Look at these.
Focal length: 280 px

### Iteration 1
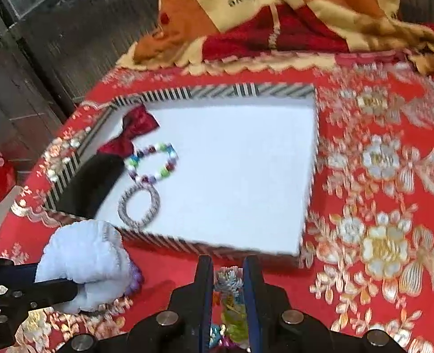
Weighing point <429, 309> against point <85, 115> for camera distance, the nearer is point <429, 309>.
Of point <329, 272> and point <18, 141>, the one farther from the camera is point <18, 141>.

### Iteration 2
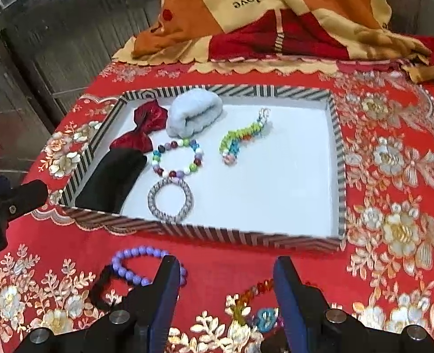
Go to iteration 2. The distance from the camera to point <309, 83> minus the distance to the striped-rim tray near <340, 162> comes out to 0.148 m.
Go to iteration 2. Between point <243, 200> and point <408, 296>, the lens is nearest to point <408, 296>.
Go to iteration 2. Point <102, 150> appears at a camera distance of 0.391 m.
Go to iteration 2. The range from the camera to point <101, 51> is 0.891 m.
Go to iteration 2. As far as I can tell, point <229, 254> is 0.273 m from the camera.
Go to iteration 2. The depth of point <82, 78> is 1.014 m.
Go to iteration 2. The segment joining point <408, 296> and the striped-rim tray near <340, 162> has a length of 0.162 m.
